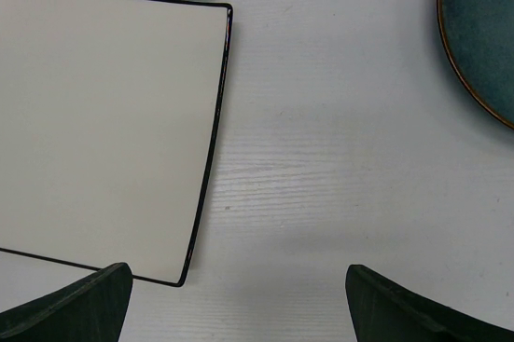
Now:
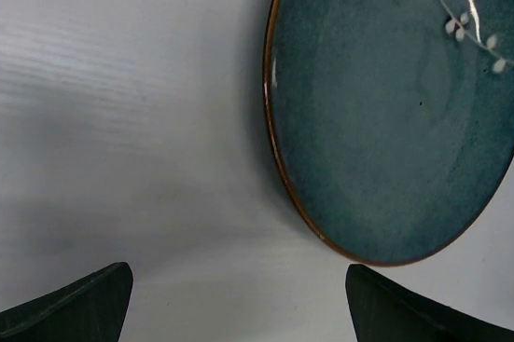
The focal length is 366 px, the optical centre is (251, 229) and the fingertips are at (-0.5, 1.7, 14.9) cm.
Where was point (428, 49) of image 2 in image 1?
out of view
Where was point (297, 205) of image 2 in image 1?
[477, 99]
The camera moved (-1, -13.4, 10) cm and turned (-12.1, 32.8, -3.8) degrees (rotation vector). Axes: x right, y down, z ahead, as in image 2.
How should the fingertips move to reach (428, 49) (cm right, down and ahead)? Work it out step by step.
In image 1: out of view, so can't triangulate
Depth ≈ 21.9 cm
Right of the camera ≈ 10.8 cm
Down from the camera ≈ -10.9 cm
From the fingertips = (right, down, depth) − fingertips = (10.8, -10.9, 21.9) − (-0.5, 1.7, 14.9) = (11.3, -12.6, 7.0) cm
Between the fingers? no
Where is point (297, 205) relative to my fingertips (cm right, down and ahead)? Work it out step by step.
In image 1: (477, 99)
Lens distortion: small
With the camera's turn undone = (477, 99) rotated by (12.1, -32.8, 3.8) degrees = (261, 41)
Parallax in y = 41 − 205 = -164 px
Pixels from centre = 41 − 229 = -188 px
Depth = (focal length × move down − pixels from centre × move ahead) / parallax = (366 × (-13.4) − (-188) × 10) / (-164) = (-4904.4 − (-1880)) / (-164) = -3024.4 / (-164) = 18.4 cm
Right of the camera = (x − centre x) × depth / focal length = (297 − 251) × 18.4 / 366 = 2.3 cm
Down from the camera = (y − centre y) × depth / focal length = (205 − 229) × 18.4 / 366 = -1.2 cm
From the fingertips = (right, down, depth) − fingertips = (2.3, -1.2, 18.4) − (-0.5, 1.7, 14.9) = (2.8, -2.9, 3.5) cm
Between the fingers? no
